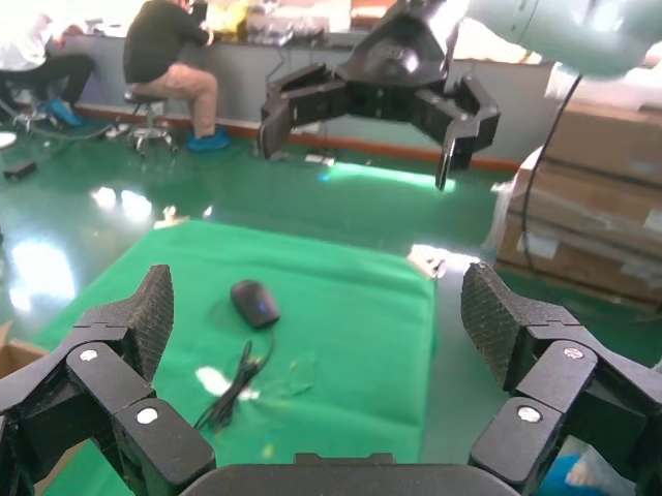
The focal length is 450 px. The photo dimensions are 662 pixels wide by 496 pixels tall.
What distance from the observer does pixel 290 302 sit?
29.90 inches

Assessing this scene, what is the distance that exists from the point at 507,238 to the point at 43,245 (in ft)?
7.266

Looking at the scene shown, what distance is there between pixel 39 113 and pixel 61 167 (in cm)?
92.4

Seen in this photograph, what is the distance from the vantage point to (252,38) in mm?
3101

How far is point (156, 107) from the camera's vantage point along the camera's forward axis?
138.81 inches

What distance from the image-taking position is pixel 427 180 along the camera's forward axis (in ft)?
9.853

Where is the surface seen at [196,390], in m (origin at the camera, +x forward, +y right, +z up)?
(0.594, -0.184, -0.193)

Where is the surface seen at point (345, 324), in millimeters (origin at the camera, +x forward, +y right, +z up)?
(724, 22, -123)

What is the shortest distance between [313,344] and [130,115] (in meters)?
3.531

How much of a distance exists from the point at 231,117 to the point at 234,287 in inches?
117.32

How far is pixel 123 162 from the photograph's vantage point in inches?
118.45

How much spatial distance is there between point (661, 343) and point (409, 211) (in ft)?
4.242

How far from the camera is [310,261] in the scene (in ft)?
2.810

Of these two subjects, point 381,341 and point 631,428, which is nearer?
point 631,428

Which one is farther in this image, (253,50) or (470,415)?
(253,50)

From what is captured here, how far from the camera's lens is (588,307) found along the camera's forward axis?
193.9 cm

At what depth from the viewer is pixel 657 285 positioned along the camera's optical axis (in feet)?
6.075

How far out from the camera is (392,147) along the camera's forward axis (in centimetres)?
330.3

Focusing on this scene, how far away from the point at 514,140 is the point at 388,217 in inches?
37.68

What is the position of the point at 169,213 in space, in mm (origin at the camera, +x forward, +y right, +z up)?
(2490, -923, 197)

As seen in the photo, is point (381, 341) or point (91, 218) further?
point (91, 218)

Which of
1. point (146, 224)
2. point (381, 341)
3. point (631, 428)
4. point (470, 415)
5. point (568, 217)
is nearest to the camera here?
point (631, 428)

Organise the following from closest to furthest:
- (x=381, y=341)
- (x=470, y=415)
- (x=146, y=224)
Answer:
(x=381, y=341) → (x=470, y=415) → (x=146, y=224)
